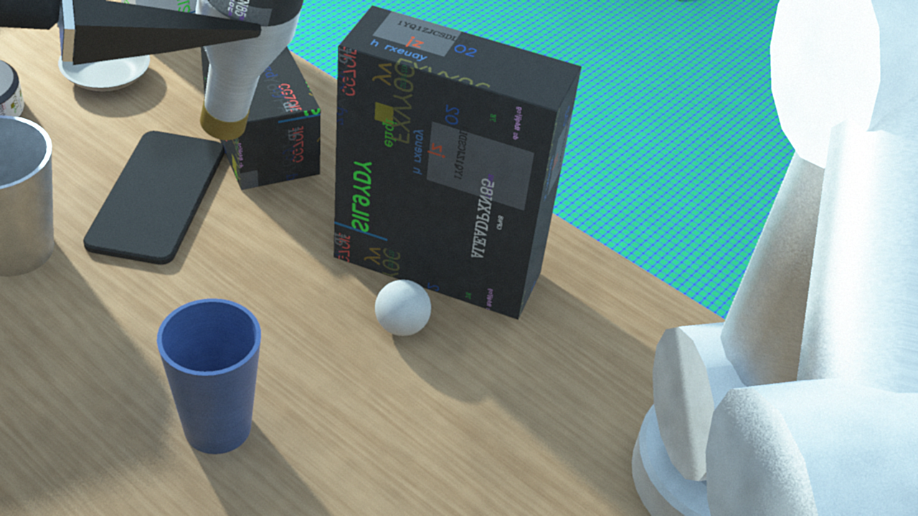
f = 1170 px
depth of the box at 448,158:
838 mm
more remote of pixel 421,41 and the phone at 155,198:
the phone at 155,198
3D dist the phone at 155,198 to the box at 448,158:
281 mm
